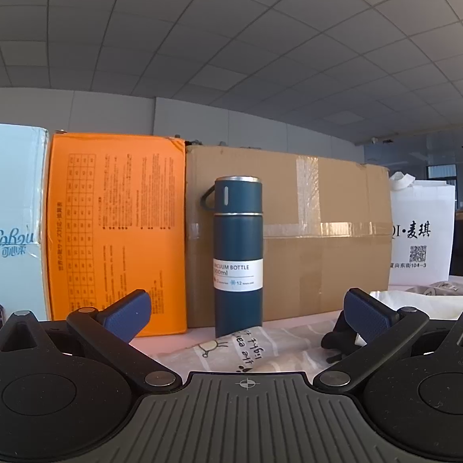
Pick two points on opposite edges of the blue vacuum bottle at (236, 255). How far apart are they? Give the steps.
Actual size ~ 6.2 cm
Edge pixels: (213, 256), (262, 255)
Apparent size = sqrt((262 - 213)**2 + (256 - 255)**2) = 49 px
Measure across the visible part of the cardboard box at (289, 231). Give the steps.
Actual size ~ 27.5 cm
Edge pixels: (289, 154), (289, 317)
Apparent size = 317 - 154 = 163 px
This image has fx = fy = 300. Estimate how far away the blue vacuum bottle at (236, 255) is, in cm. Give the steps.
Distance = focal length * actual size / apparent size = 300 * 6.2 / 49 = 38.0 cm
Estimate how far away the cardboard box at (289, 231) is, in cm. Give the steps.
Distance = focal length * actual size / apparent size = 300 * 27.5 / 163 = 50.6 cm
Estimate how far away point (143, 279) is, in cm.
38.2
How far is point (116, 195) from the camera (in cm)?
37.1
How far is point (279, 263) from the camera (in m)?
0.473
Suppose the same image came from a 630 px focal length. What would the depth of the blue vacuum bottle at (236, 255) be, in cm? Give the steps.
Distance = focal length * actual size / apparent size = 630 * 6.2 / 49 = 79.7 cm
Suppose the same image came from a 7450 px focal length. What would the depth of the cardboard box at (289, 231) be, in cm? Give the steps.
Distance = focal length * actual size / apparent size = 7450 * 27.5 / 163 = 1256.9 cm
